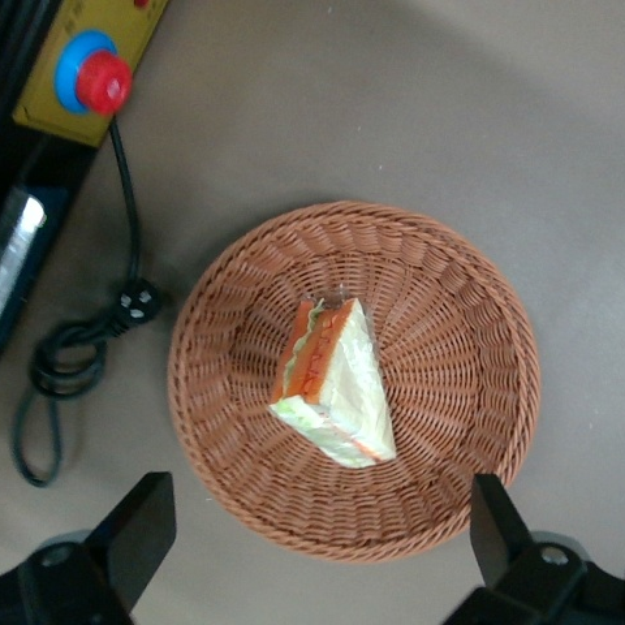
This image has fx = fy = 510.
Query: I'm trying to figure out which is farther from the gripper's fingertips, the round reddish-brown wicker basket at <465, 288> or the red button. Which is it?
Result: The red button.
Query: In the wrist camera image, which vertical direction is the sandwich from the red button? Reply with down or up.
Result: Down.
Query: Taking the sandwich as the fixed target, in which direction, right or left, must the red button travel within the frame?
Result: Right.
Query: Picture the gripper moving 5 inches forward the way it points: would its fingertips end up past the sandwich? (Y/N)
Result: N.
